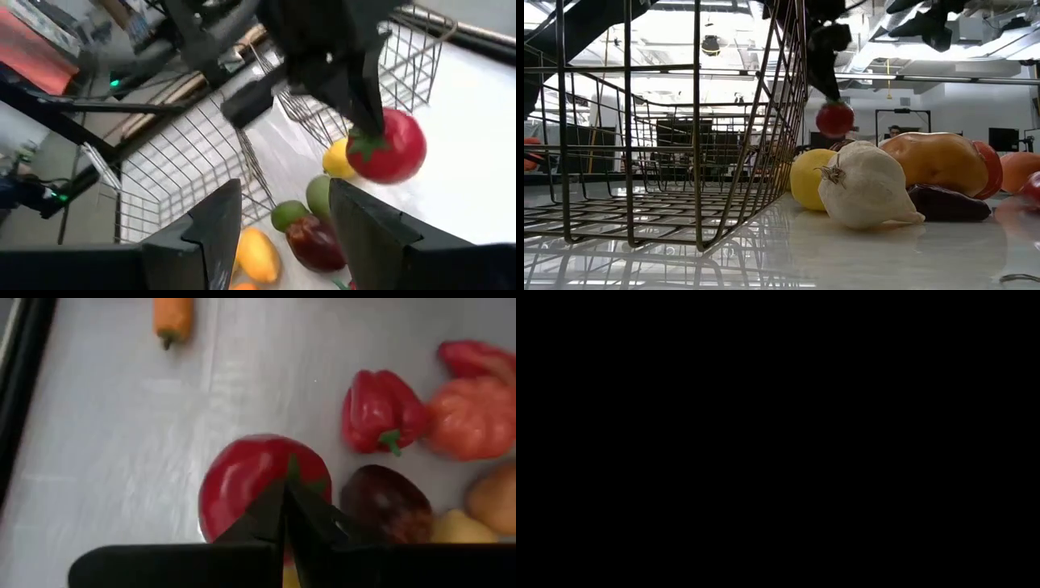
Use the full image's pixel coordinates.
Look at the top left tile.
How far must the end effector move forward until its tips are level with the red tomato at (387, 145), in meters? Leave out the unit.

0.113

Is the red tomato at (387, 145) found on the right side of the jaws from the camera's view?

Yep.

